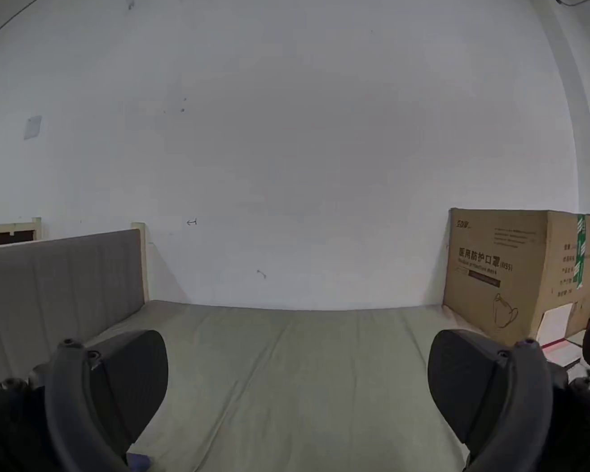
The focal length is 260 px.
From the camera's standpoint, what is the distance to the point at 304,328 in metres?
0.96

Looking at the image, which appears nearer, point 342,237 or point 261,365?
point 261,365

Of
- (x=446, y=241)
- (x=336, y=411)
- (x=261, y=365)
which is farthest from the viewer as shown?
(x=446, y=241)

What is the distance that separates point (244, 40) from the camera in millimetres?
1033

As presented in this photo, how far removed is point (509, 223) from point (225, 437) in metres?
1.08

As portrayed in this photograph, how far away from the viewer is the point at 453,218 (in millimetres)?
1126

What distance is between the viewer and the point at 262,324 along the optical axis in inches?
38.68

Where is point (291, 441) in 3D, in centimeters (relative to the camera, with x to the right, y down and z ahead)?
(-0.8, 41.3, 40.6)

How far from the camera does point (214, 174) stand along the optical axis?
43.49 inches

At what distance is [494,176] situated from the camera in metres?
1.09

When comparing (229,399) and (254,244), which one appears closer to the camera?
(229,399)

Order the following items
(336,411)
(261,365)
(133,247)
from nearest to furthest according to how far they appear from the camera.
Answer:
(336,411) → (261,365) → (133,247)

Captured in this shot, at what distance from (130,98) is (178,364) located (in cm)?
130.7

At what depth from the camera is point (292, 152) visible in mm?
1100

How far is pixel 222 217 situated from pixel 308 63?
85.7 centimetres

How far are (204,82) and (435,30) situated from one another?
4.425 ft

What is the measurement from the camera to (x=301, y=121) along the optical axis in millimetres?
1085

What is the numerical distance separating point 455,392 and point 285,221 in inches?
42.35

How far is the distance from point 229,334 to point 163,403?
41.6 cm

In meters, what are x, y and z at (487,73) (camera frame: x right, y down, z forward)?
(1.153, -0.941, 1.013)

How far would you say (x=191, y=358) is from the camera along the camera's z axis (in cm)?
68.8

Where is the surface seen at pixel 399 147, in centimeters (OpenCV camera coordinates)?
(49.9, -41.8, 110.0)

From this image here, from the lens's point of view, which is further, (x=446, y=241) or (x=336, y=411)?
(x=446, y=241)
